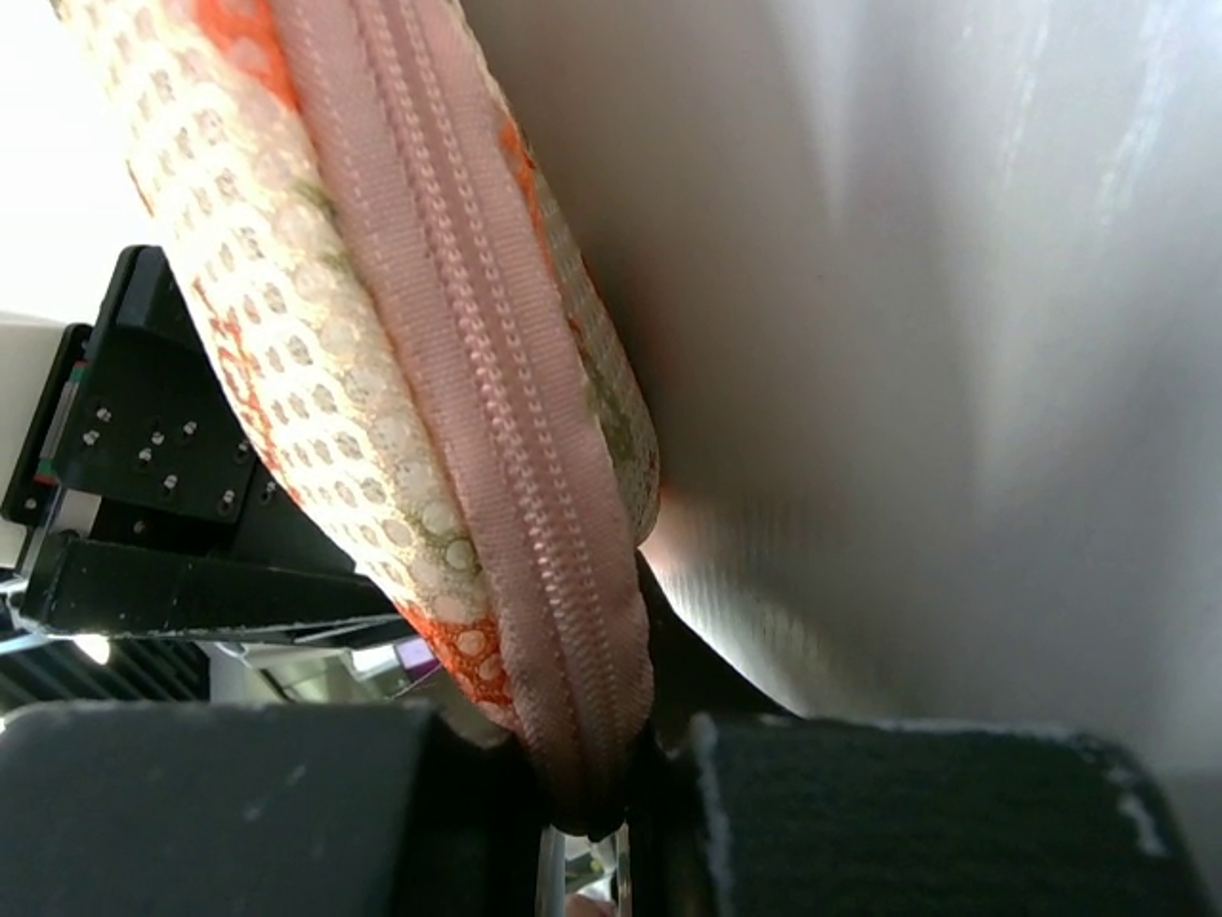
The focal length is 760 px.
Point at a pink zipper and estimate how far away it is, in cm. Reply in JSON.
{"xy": [480, 383], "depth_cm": 6.9}
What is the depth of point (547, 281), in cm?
7.0
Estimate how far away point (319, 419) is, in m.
0.07
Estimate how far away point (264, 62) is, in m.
0.06
